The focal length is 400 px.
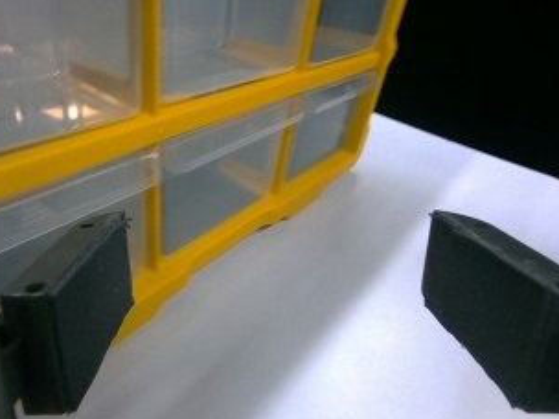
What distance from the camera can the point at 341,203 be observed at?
0.365 metres

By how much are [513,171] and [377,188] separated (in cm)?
19.5

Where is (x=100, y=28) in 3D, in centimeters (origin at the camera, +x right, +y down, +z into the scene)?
(-6.4, -6.5, 13.7)

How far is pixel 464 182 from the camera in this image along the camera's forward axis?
438 mm

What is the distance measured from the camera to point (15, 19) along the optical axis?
11.5 centimetres

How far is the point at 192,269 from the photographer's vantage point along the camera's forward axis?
243 mm

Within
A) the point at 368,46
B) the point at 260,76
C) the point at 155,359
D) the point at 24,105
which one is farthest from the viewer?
the point at 368,46

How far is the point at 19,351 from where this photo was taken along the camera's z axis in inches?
2.30

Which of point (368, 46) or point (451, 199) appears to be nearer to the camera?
point (368, 46)

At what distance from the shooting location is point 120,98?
15.7 cm

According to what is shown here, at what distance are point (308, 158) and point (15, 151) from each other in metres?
0.237

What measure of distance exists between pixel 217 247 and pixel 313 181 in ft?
0.382

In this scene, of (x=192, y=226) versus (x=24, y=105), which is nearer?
(x=24, y=105)

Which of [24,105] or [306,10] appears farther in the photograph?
[306,10]

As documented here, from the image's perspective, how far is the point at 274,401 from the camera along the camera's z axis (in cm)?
20.3

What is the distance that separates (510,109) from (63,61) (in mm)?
805

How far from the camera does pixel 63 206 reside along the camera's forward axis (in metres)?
0.144

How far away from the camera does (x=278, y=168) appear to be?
0.298 meters

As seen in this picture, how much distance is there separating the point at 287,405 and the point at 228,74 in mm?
173

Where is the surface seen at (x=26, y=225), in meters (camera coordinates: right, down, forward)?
(-0.090, 0.006, 0.135)

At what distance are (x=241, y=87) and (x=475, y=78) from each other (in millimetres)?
691

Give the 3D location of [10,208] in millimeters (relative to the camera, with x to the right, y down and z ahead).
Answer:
(-93, 0, 129)

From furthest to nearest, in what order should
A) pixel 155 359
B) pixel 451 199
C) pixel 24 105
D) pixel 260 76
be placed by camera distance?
pixel 451 199
pixel 260 76
pixel 155 359
pixel 24 105
